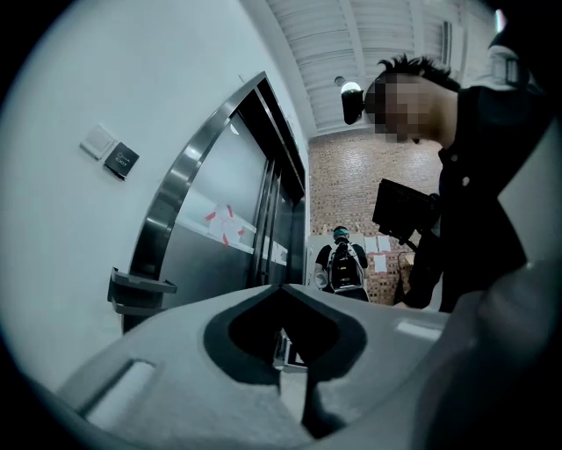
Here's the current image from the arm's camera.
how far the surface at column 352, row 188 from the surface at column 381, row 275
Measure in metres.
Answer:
1.928 metres
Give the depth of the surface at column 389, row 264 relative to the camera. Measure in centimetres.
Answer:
189.1 centimetres
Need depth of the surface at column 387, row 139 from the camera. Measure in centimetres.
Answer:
295.3 centimetres
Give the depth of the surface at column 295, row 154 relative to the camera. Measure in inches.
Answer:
88.8 inches
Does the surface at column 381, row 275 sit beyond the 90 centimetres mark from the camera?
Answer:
yes
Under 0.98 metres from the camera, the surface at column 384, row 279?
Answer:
no
